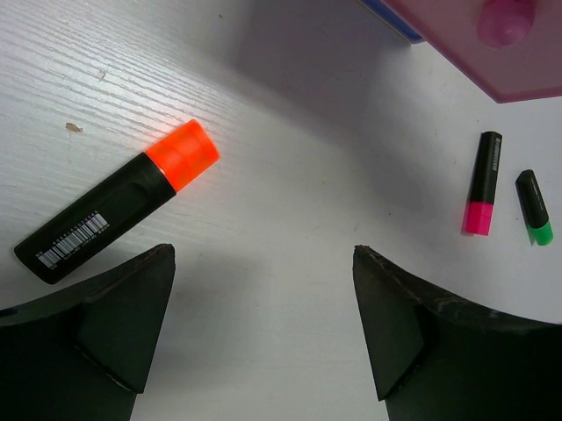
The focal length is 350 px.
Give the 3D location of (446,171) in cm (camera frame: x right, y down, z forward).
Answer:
(16.4, -4.0, 32.6)

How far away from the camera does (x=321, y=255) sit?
0.257m

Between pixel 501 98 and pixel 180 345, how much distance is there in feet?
0.796

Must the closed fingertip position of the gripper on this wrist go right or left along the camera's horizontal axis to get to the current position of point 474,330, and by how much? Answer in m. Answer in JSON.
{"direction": "right", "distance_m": 0.040}

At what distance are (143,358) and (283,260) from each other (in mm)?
134

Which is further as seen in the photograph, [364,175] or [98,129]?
[364,175]

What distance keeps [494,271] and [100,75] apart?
43.6cm

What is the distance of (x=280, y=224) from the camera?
9.22 inches

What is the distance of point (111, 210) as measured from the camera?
6.52 inches

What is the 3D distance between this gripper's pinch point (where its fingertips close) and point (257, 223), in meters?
0.076

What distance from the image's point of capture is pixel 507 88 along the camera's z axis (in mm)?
192

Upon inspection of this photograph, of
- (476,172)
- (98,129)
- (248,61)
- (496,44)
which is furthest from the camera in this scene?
(476,172)

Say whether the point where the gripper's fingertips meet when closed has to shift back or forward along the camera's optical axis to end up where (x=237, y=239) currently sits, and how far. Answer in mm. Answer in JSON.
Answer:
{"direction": "forward", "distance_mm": 69}

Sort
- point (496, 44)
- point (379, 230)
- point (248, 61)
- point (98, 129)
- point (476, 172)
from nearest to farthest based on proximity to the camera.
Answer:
point (496, 44) < point (98, 129) < point (248, 61) < point (379, 230) < point (476, 172)

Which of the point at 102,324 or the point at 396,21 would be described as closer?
the point at 102,324

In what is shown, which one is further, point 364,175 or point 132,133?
point 364,175

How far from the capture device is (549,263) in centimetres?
47.8

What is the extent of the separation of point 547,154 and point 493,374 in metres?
0.504

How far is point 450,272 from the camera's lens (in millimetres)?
350

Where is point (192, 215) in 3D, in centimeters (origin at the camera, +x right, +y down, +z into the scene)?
(-4.8, 0.1, 20.1)

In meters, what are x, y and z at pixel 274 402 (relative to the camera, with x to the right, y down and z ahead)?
(0.000, 0.138, 0.251)

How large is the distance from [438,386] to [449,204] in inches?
11.80

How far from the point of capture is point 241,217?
21.8cm

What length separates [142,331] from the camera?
4.56 inches

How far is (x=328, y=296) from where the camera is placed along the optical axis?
0.872 ft

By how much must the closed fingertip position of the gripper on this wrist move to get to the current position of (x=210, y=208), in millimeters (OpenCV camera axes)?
(-33, -20, 57)
